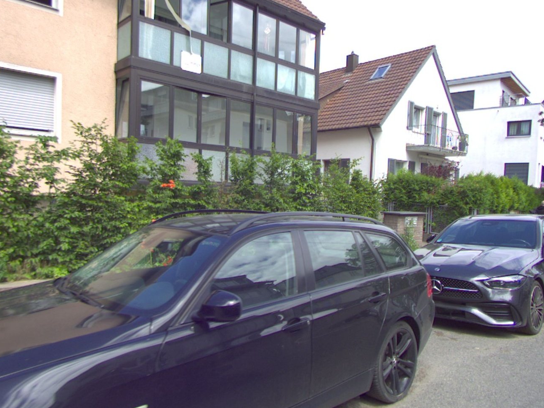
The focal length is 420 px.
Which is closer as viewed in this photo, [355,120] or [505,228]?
[505,228]

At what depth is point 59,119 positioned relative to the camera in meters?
9.17

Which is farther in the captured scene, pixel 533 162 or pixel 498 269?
pixel 533 162

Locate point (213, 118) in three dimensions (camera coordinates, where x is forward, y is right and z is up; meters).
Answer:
(13.46, -1.90, 2.67)

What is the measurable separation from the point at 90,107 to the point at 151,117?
8.05ft

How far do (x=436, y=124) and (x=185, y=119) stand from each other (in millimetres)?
12580

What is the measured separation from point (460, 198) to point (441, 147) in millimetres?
6601

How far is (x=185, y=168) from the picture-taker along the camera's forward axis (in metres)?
6.93

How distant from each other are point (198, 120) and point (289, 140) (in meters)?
4.79

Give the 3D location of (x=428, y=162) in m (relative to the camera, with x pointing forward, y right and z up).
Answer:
(22.07, 7.95, 2.07)

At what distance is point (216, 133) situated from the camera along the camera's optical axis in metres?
13.5

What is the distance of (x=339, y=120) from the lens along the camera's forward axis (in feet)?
68.0

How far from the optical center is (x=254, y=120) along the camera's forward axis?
12.0 metres

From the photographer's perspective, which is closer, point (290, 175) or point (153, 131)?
point (290, 175)

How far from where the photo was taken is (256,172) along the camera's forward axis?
787 cm

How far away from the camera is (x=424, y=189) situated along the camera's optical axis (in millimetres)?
15399

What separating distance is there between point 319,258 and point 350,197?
5268mm

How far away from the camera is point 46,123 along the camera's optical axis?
9150 mm

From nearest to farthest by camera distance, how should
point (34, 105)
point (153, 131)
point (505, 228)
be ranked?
point (505, 228) < point (34, 105) < point (153, 131)

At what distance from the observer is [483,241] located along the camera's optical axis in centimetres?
652

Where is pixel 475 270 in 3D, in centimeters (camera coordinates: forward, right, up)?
(525, 245, -77)

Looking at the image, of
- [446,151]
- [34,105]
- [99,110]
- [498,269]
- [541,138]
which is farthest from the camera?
[541,138]

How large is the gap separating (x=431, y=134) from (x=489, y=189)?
327 inches
